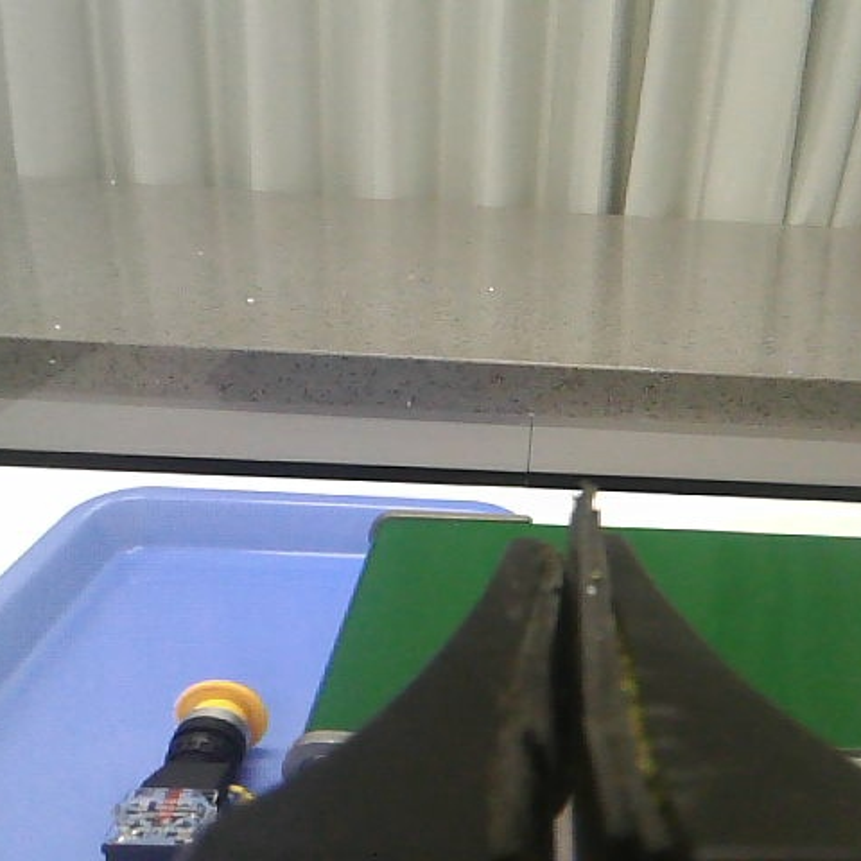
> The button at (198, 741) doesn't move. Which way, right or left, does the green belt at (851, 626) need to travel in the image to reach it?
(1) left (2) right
(1)
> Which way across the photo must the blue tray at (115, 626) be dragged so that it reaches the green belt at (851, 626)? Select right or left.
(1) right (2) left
(1)
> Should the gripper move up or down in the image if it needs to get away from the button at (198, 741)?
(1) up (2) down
(1)
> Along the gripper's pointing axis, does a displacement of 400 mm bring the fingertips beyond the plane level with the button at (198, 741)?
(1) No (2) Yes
(2)
